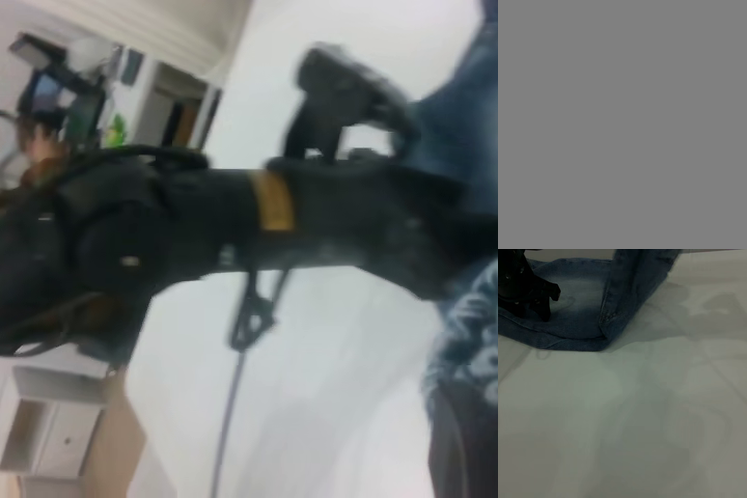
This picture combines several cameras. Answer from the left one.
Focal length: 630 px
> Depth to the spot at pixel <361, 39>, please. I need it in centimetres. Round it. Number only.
62
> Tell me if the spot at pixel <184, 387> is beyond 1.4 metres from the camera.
No.
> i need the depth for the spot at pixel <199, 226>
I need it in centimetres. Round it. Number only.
32
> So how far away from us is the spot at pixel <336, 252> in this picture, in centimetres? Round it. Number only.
35
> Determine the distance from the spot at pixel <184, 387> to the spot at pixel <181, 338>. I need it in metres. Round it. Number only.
0.07
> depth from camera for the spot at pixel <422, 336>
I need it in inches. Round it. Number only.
17
